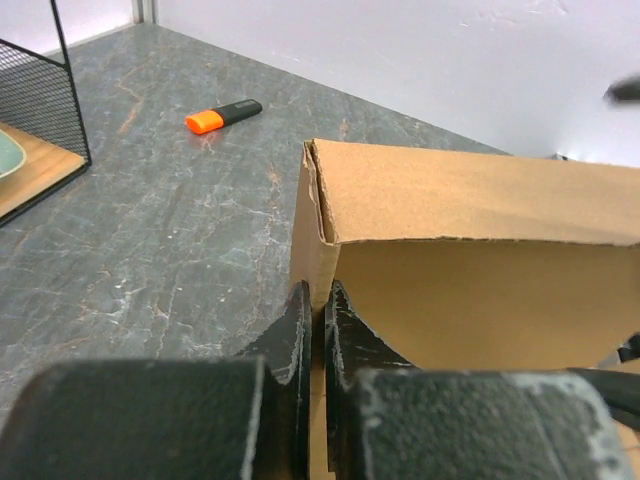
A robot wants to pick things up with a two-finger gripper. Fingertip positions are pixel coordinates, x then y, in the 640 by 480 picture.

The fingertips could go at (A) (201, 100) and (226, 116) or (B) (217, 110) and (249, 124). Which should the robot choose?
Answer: B

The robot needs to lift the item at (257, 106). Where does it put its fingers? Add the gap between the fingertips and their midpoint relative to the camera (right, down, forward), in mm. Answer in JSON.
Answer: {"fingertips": [[216, 105], [233, 137]], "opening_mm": 73, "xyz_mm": [-120, -143, 465]}

